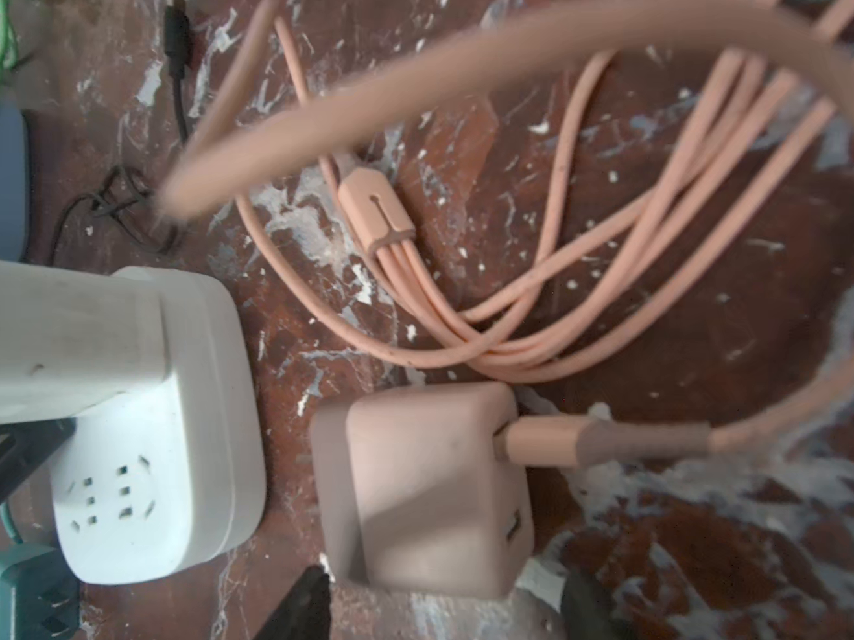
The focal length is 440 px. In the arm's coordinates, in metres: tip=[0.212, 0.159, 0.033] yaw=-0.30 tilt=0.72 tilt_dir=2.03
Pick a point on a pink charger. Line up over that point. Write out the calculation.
Pink charger: at (420, 492)
Where the gripper would land: (435, 586)
Gap right in the image ~ 0.000 m
Gap up in the image ~ 0.021 m
Image right, in the arm's axes = (cos(yaw), sin(yaw)) = (cos(-0.30), sin(-0.30)) = (0.955, -0.296)
Image up, in the arm's axes = (-sin(yaw), cos(yaw)) = (0.296, 0.955)
Move = gap right * image right + gap up * image up = 0.000 * (0.955, -0.296) + 0.021 * (0.296, 0.955) = (0.006, 0.020) m
New position = tip + move = (0.212, 0.159) + (0.006, 0.020) = (0.218, 0.179) m
Distance to move = sqrt(0.006**2 + 0.020**2) = 0.021 m
Lined up already (within 0.02 m)? 0.021 >= 0.02, so no
